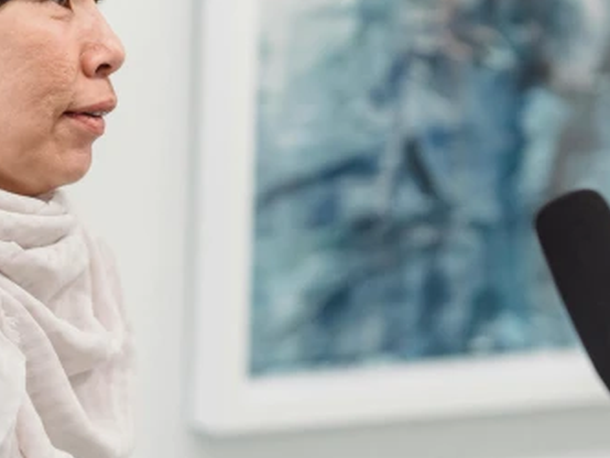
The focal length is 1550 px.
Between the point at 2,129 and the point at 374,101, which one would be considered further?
the point at 374,101

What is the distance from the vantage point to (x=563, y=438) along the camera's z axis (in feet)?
6.84

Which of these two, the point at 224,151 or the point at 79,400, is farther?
the point at 224,151

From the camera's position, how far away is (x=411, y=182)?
1.90m

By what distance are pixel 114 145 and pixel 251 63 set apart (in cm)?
18

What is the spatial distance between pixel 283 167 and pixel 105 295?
492mm

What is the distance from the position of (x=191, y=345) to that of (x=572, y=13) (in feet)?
2.12

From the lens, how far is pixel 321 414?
1844mm

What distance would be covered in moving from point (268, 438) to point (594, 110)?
596 millimetres

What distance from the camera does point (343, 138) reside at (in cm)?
185

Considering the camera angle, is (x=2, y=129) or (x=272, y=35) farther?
(x=272, y=35)

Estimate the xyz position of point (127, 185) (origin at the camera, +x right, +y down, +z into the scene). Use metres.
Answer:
(-0.20, -0.05, 1.75)

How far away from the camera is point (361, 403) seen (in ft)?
6.13

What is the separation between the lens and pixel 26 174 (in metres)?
1.26

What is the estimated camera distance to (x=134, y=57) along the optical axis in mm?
1733

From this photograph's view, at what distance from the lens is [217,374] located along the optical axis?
1.78 meters

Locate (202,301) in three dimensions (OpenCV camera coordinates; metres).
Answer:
(-0.12, 0.08, 1.77)

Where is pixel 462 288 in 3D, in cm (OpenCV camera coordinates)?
(20, 7, 196)

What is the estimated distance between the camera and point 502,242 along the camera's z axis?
1972 millimetres

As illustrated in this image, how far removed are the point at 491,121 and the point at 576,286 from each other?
0.77 m

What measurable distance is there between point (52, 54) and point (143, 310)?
59cm
